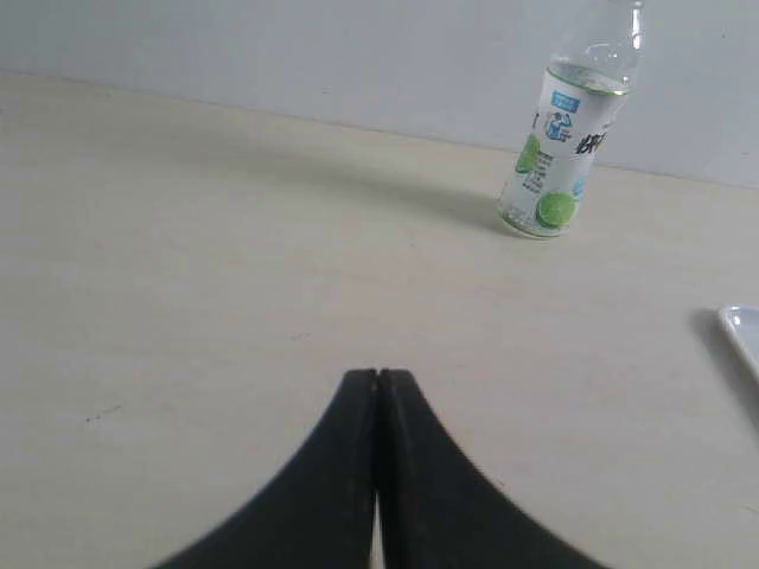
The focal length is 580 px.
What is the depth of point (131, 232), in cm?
44.0
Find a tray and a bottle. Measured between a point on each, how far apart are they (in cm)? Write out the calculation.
Tray: pixel (744, 333), depth ≈ 46.2 cm
Bottle: pixel (563, 147), depth ≈ 48.5 cm
Difference across the image ≈ 20.1 cm
Depth difference = 48.5 − 46.2 = 2.3 cm
Total distance = √(difference across the image² + depth difference²) = √(20.1² + 2.3²) = 20.2 cm
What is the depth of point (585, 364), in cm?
40.5
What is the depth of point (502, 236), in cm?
52.8
